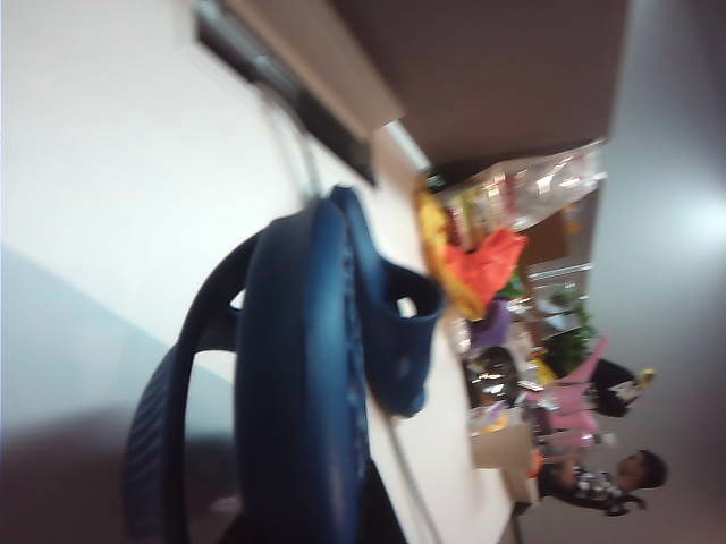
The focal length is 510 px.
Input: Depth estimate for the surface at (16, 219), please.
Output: 213 mm
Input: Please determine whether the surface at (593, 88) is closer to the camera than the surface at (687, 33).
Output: yes
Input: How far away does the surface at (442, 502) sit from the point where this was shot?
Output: 691 mm
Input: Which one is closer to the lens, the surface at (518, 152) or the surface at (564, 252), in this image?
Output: the surface at (518, 152)
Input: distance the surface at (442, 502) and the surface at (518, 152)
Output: 611 mm
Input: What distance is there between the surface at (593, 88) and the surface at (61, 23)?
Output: 698 mm
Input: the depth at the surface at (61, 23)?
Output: 254 mm
